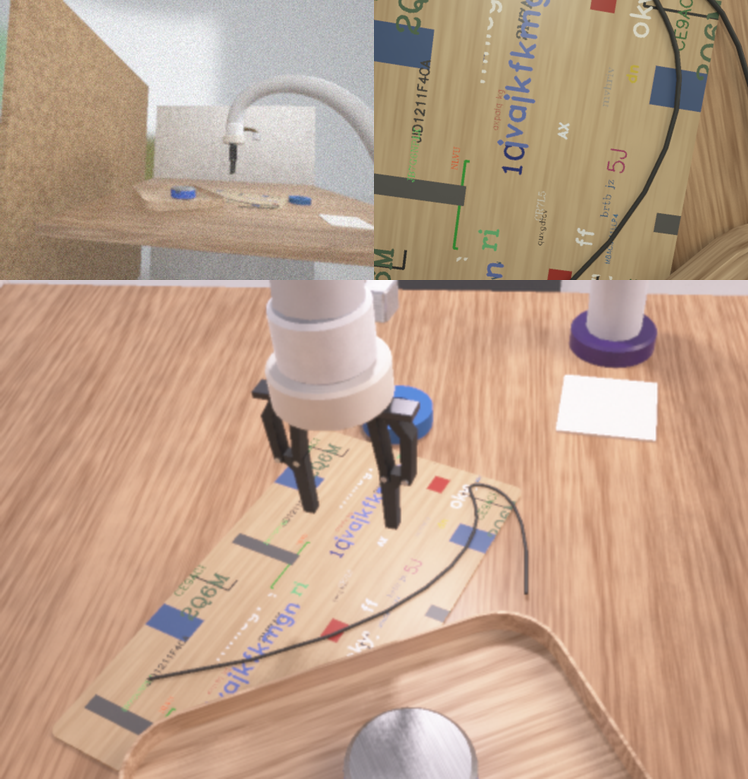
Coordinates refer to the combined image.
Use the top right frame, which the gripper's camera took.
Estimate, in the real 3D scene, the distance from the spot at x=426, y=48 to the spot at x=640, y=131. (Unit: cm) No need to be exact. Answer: My estimate is 14 cm.
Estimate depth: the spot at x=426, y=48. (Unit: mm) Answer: The camera is 196 mm from the spot at x=426, y=48.
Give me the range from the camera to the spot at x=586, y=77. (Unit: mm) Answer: The spot at x=586, y=77 sits about 203 mm away.
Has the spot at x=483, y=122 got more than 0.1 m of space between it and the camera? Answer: Yes.
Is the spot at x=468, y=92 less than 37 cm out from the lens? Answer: Yes.
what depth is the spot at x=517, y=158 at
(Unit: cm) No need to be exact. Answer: 21 cm.
